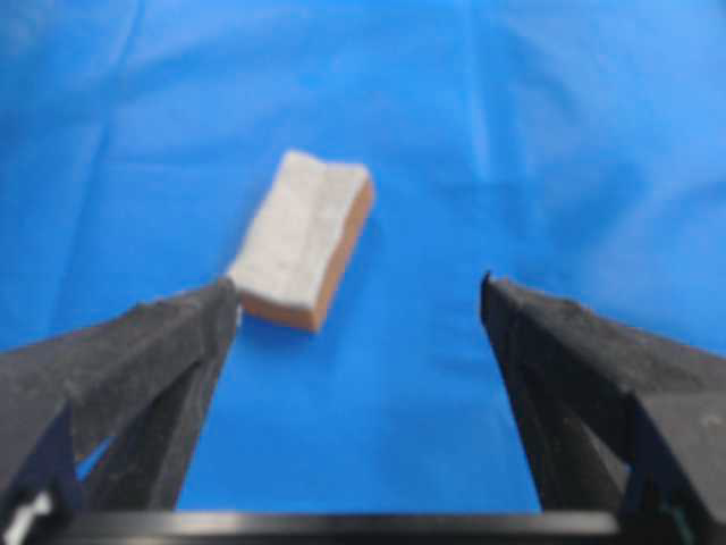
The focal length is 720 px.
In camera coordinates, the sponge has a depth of 41.7cm.
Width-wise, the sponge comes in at 6.2cm.
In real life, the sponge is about 10.6cm long.
